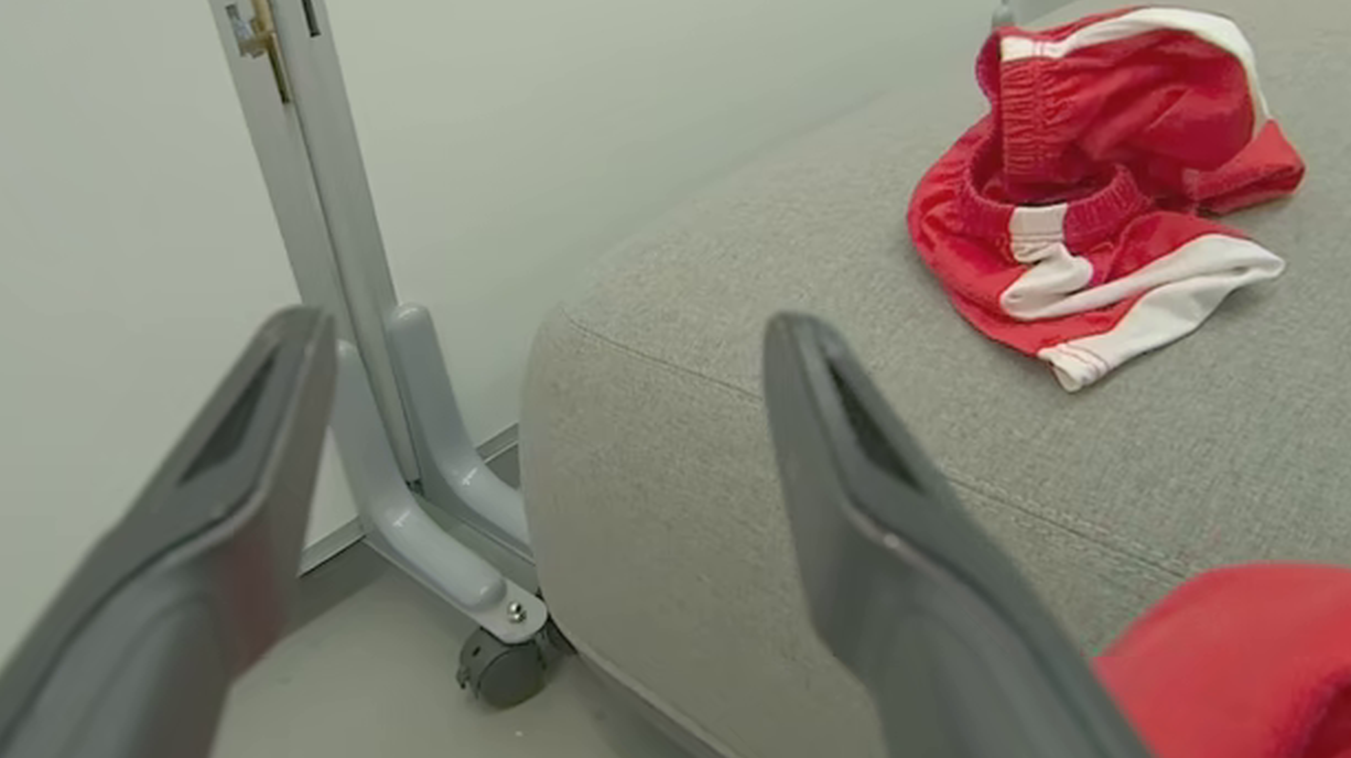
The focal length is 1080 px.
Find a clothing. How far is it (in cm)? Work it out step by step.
Pixel: (1127, 142)
Endpoints: (1022, 30), (1182, 336)
Span in the image = √((1182 − 1022)² + (336 − 30)²) = 345 px
True span ≈ 15.0 cm
Depth = focal length × true span / span in the image = 1080 × 15.0 / 345 = 47.0 cm
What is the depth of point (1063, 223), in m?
0.47
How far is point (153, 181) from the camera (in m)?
0.72
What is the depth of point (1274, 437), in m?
0.38
